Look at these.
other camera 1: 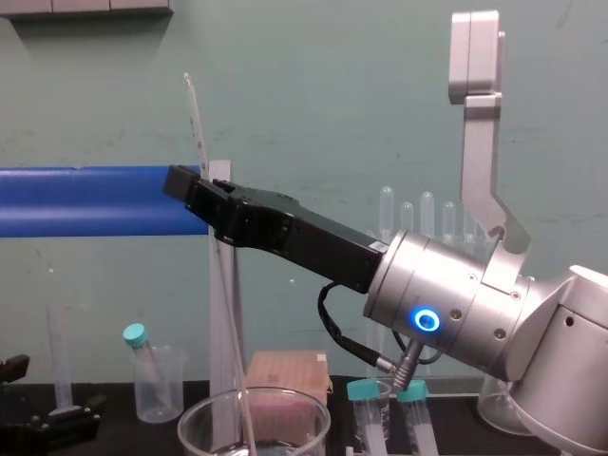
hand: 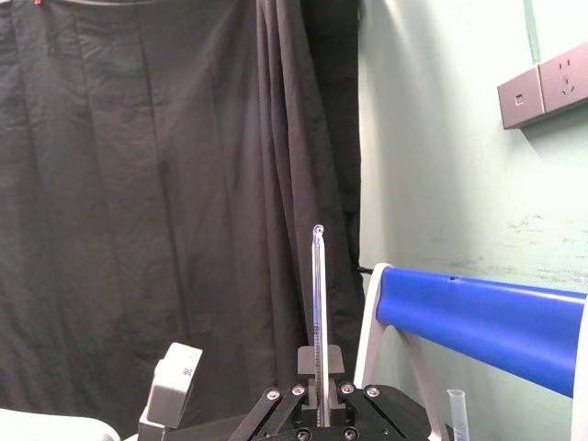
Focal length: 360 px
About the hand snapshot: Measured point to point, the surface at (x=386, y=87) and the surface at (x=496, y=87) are 43.6 centimeters apart.
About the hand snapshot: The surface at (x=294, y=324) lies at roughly 97.2 centimeters from the camera.
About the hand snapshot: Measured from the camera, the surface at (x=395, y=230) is 116.7 centimeters away.
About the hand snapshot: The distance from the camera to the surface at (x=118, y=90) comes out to 112.5 centimeters.
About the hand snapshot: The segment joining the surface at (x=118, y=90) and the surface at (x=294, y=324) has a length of 89.9 centimeters.
